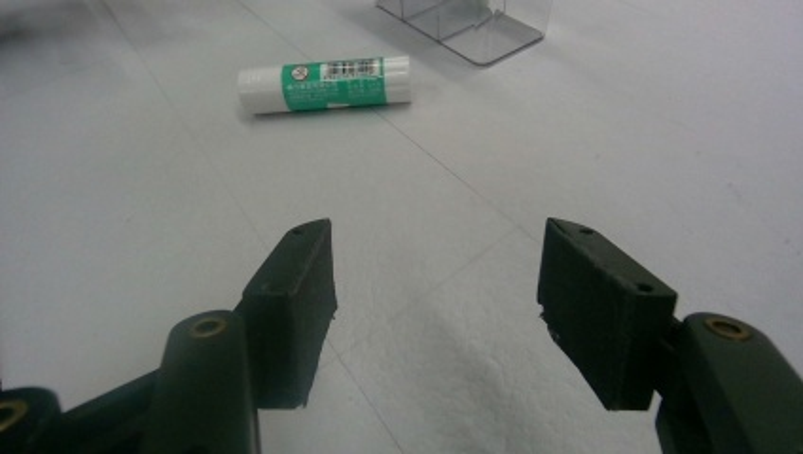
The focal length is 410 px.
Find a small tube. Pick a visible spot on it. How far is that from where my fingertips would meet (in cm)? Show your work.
Where the fingertips would meet: pixel (433, 250), depth ≈ 11.2 cm
Small tube: pixel (296, 87), depth ≈ 22.5 cm
Ahead = object depth - fingertip depth = 22.5 - 11.2 = 11.3 cm
Right of the fingertips ≈ -6.6 cm
Down from the fingertips ≈ -8.2 cm
Distance = √(ahead² + right² + down²) = √(11.3² + (-6.6)² + (-8.2)²) = 15.4 cm
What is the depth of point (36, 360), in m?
0.161
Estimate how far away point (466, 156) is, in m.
0.209
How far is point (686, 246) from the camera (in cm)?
16.7
